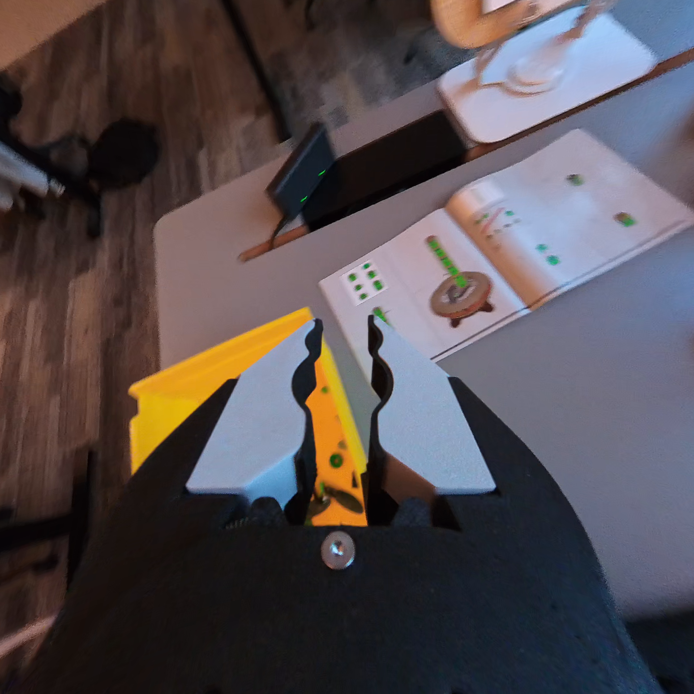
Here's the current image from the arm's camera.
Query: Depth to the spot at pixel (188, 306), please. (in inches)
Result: 18.1
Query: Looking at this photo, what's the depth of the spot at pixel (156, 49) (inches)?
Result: 89.1
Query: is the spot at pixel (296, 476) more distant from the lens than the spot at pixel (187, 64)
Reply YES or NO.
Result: NO
